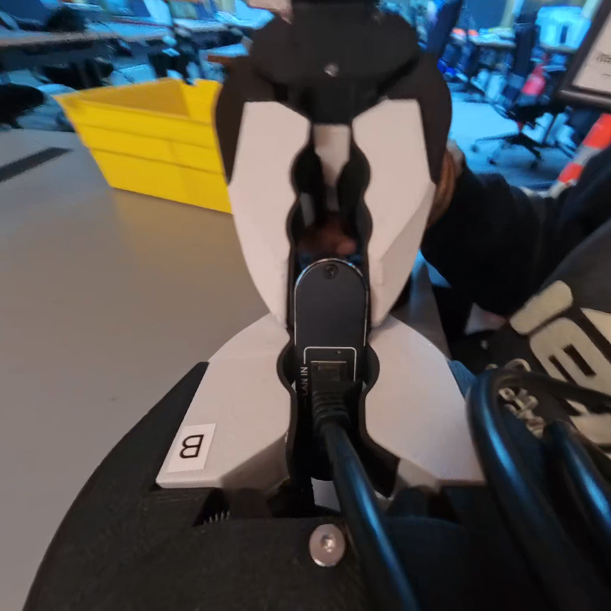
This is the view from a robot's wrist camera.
How far away from the viewer does the surface at x=38, y=53 sit? Round it. -> 201 centimetres
What depth does the camera see the surface at x=485, y=490 at? Round it. -> 6 centimetres
what is distance of the surface at x=93, y=118 to the camera
Round it. -> 40 centimetres
I want the one farther from the camera, the surface at x=132, y=250 or the surface at x=370, y=469. -> The surface at x=132, y=250
Who's farther from the camera here, the surface at x=85, y=301 or the surface at x=511, y=395? -> The surface at x=85, y=301
Distance, the surface at x=38, y=53 to the surface at x=132, y=250? Round it. -> 249 centimetres
